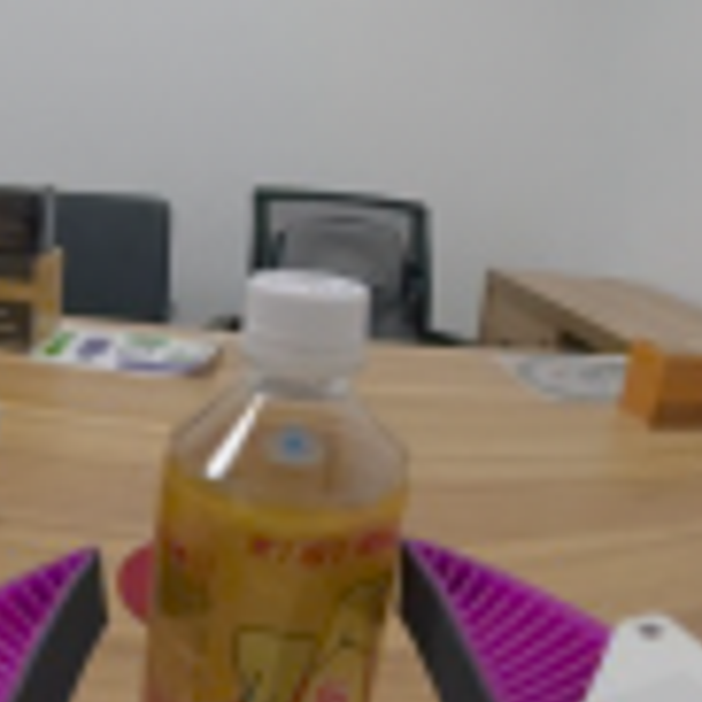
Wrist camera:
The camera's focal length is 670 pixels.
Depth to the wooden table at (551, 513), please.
447 millimeters
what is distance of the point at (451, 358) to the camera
835 millimeters
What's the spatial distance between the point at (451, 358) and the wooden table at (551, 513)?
402 millimeters
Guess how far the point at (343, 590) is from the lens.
150 millimeters
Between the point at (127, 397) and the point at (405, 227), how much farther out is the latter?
977 millimeters
